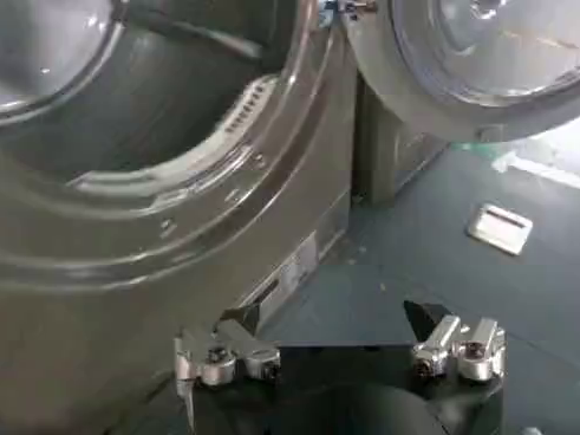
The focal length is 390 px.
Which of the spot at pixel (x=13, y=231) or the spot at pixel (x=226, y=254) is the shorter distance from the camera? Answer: spot at pixel (x=13, y=231)
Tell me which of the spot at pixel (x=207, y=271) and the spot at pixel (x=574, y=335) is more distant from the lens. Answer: spot at pixel (x=574, y=335)
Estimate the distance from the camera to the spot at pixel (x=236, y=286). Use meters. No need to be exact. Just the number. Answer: 0.60
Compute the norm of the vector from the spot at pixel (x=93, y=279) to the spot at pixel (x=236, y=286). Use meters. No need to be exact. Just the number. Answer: 0.23
